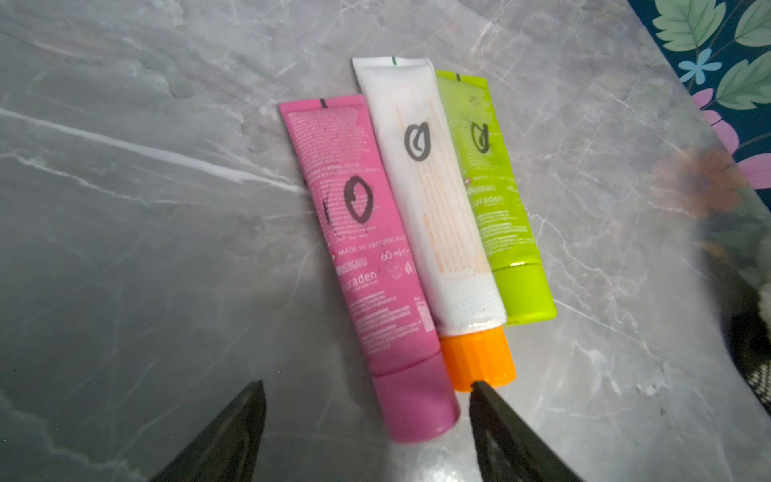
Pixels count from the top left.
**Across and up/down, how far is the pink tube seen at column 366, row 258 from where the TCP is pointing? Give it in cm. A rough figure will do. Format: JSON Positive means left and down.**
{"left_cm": 0, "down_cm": -3}

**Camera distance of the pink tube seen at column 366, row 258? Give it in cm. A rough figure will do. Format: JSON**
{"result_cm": 11}

